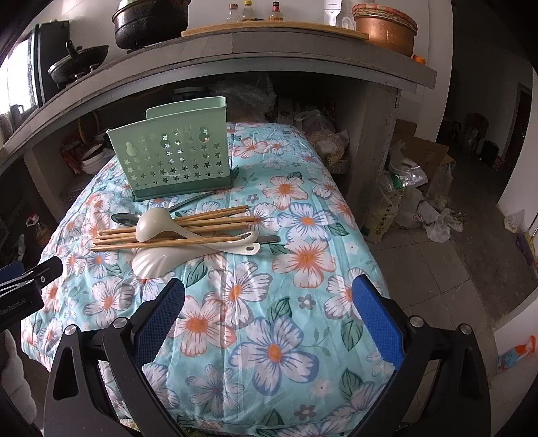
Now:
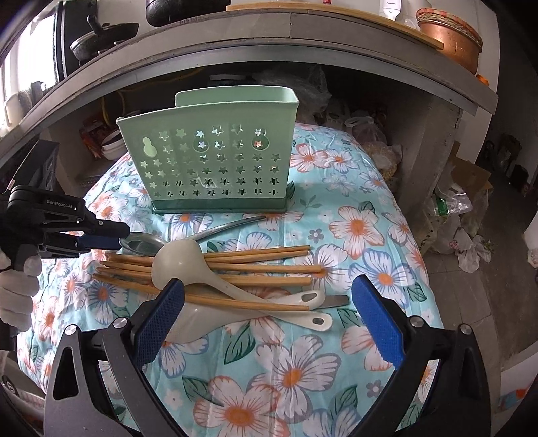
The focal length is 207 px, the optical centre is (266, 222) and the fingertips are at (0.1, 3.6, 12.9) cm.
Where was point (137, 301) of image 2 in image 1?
[125, 258]
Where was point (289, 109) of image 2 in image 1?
[221, 111]
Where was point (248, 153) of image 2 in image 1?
[197, 145]
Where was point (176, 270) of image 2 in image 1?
[152, 226]
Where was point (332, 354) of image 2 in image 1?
[265, 273]
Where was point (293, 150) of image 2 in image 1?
[239, 143]
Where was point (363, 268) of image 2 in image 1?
[289, 215]
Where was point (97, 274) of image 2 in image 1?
[93, 247]
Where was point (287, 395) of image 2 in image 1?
[233, 306]
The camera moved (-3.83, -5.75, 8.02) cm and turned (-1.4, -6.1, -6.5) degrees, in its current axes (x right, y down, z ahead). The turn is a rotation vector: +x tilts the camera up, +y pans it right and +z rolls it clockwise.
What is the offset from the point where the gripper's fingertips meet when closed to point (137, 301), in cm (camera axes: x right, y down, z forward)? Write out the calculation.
In image 1: (125, 258)
Lens distortion: too large to triangulate
Estimated depth ≈ 16.7 cm
Right of the camera ≈ -13.0 cm
Down from the camera ≈ 8.0 cm
From the fingertips = (right, down, depth) − fingertips = (-13.0, 8.0, 16.7) − (0.1, 3.6, 12.9) = (-13.1, 4.4, 3.8) cm
Is that point where the fingertips would close? no
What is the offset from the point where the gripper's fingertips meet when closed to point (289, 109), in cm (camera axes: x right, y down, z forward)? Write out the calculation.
In image 1: (221, 111)
Lens distortion: too large to triangulate
Estimated depth ≈ 15.9 cm
Right of the camera ≈ 2.0 cm
Down from the camera ≈ -9.7 cm
From the fingertips = (right, down, depth) − fingertips = (2.0, -9.7, 15.9) − (0.1, 3.6, 12.9) = (1.9, -13.3, 3.0) cm
Is that point where the fingertips would close? no
